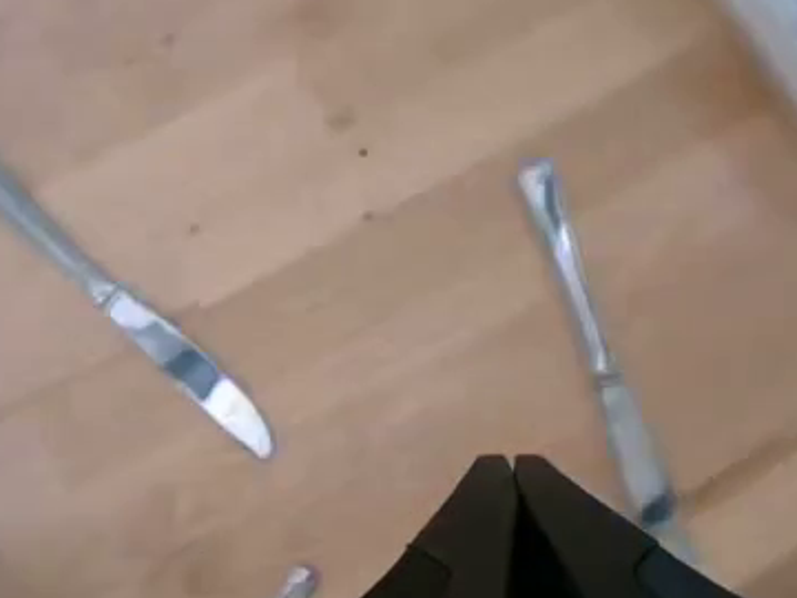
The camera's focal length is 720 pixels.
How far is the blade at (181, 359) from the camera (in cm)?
34.7
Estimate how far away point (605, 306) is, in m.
0.342
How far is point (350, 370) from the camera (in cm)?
33.9
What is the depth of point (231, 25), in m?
0.359
